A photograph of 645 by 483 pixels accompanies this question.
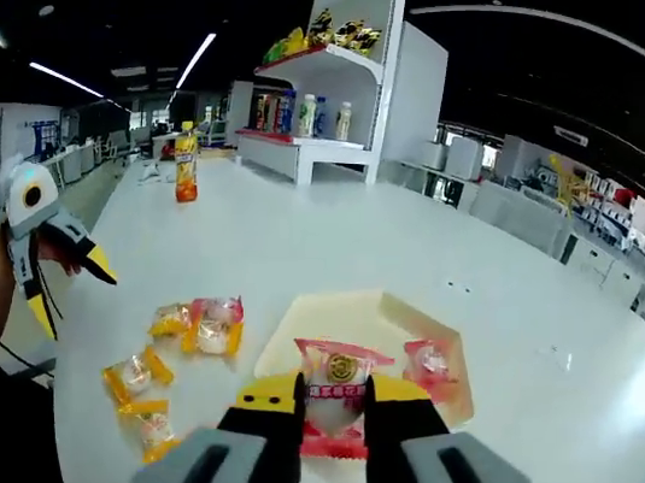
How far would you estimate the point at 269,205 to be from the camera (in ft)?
2.170

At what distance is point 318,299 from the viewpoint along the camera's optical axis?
287 millimetres

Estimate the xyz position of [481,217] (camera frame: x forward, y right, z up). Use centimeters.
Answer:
(90.5, 65.8, 10.7)

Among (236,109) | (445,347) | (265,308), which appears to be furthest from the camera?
(236,109)

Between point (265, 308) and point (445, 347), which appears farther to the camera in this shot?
point (265, 308)

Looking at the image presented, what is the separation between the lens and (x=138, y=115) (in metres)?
4.100

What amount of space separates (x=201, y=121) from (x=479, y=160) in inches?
232.16

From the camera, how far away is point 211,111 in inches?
206.47

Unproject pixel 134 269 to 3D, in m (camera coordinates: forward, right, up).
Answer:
(0.328, -0.306, -0.041)

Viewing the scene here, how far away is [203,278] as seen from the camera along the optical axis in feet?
1.116

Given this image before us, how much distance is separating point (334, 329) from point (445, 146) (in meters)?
2.578

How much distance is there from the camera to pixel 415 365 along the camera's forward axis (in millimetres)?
223

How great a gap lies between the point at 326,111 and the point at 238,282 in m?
1.034

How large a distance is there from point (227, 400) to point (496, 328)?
370 millimetres

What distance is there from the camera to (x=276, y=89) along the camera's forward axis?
5.561 m

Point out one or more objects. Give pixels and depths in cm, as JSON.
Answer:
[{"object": "bowl", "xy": [351, 323], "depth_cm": 29.1}]

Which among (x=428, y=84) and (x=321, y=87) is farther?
(x=428, y=84)

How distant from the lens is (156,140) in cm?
398.8
